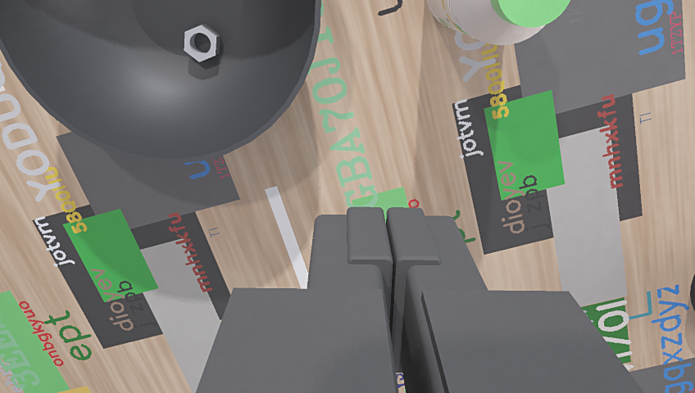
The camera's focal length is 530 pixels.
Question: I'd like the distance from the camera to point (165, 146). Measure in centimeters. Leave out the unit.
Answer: 31

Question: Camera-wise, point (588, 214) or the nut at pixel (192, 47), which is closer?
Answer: nut at pixel (192, 47)

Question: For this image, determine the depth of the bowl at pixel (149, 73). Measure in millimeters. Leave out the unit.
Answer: 335

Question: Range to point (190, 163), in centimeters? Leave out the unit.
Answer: 37

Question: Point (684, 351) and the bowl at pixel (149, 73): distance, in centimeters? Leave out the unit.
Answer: 46

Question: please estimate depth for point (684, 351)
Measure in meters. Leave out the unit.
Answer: 0.43

